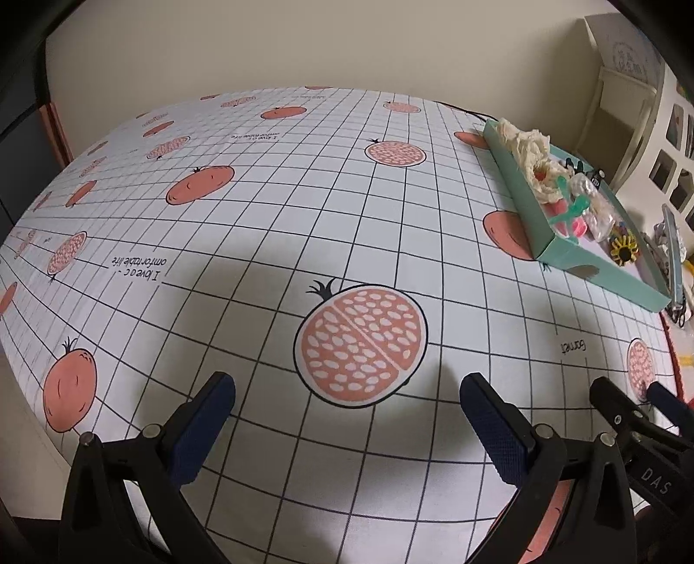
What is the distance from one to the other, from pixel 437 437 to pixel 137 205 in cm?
31.2

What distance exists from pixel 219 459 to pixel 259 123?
385 mm

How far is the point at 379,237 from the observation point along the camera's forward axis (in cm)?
17.2

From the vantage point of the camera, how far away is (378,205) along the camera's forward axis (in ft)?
0.632

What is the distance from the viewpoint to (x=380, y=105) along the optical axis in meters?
0.363

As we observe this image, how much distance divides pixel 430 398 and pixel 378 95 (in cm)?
53.8

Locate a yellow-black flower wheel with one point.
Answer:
(625, 252)

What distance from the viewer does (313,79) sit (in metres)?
0.478

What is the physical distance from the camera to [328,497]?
8.9cm

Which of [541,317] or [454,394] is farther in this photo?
[541,317]

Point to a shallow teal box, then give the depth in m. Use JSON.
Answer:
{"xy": [560, 247], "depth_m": 0.150}

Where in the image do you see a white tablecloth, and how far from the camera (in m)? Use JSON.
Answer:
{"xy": [282, 226], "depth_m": 0.175}

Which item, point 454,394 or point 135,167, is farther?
point 135,167

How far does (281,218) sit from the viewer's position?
180 millimetres

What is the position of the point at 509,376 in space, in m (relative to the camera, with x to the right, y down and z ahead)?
(0.088, 0.042, 0.121)

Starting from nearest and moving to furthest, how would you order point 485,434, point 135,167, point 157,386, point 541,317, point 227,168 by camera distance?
point 485,434 < point 157,386 < point 541,317 < point 227,168 < point 135,167

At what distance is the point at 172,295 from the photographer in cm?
14.1

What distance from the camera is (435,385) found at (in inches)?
4.68

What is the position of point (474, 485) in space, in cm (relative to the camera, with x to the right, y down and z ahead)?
(5.9, 8.6, 9.0)

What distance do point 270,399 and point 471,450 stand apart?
9.7 centimetres
